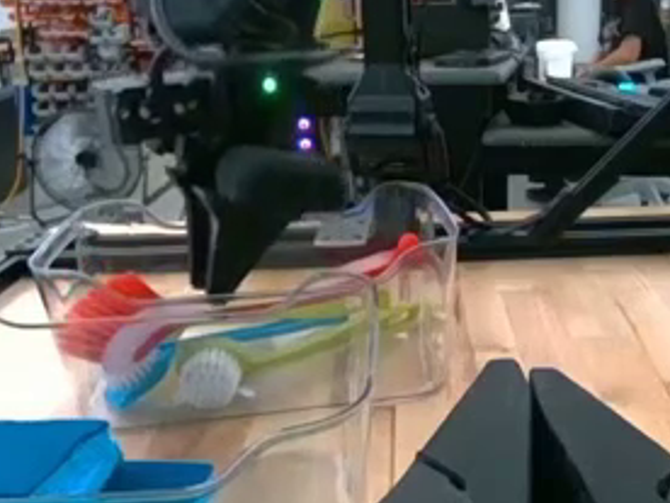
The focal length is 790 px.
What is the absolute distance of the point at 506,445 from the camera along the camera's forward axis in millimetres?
77

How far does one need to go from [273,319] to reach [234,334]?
0.085 feet

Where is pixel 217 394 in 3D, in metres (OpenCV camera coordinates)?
(-0.070, 0.088, 0.499)

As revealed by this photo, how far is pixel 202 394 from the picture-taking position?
499 mm

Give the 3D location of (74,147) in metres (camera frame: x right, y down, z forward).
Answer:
(-1.263, -0.514, 4.123)

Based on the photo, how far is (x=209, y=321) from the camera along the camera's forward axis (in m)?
0.514

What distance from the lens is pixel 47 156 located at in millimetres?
4146

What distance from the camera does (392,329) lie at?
53.4 cm

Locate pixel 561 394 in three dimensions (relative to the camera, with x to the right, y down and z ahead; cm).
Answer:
(2.7, 1.7, 9.0)

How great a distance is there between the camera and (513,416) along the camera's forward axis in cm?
8.4

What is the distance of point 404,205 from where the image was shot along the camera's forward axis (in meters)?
0.653

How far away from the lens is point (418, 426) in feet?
1.592

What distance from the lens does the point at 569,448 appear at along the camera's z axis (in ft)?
0.254
